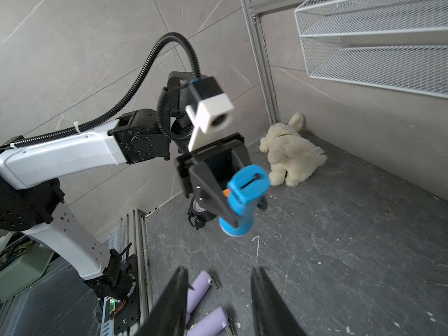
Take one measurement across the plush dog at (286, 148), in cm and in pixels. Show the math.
Real size ≈ 20.7 cm
Edge pixels: (273, 124), (304, 180)
Size in pixels = sqrt((304 - 273)^2 + (180 - 124)^2) = 64 px
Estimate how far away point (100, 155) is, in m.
0.286
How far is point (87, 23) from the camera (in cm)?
52.1
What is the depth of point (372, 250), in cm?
40.1
